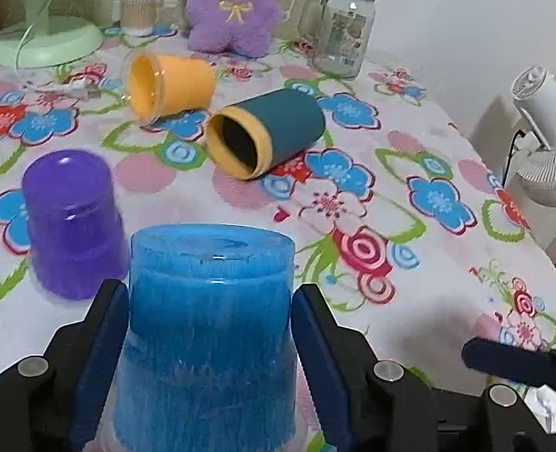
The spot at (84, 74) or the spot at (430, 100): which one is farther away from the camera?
spot at (430, 100)
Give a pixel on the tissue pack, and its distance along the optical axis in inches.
Not in the image.
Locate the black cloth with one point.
Not found.
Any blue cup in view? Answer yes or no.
Yes.
